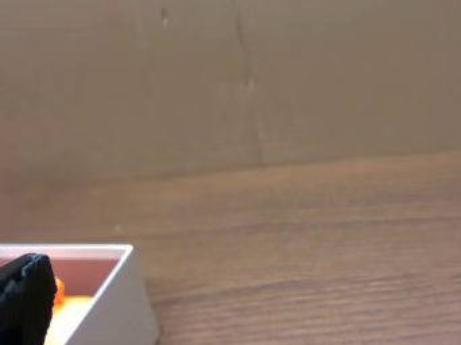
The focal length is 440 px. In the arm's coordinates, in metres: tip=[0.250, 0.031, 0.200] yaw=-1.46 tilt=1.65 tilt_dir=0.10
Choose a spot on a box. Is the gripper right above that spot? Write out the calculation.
Box: pixel (113, 337)
Going straight down, the gripper lands: below the image
Error right in the image ~ -0.128 m
Error up in the image ~ 0.156 m
Image right, in the arm's axes = (cos(yaw), sin(yaw)) = (cos(-1.46), sin(-1.46)) = (0.111, -0.994)
Image up, in the arm's axes = (-sin(yaw), cos(yaw)) = (0.994, 0.111)
Move = error right * image right + error up * image up = -0.128 * (0.111, -0.994) + 0.156 * (0.994, 0.111) = (0.141, 0.145) m
Goal = tip + move = (0.250, 0.031) + (0.141, 0.145) = (0.391, 0.176) m
Length of the move = sqrt(0.141**2 + 0.145**2) = 0.202 m
Lined up (within 0.02 m)? 0.202 >= 0.02, so no
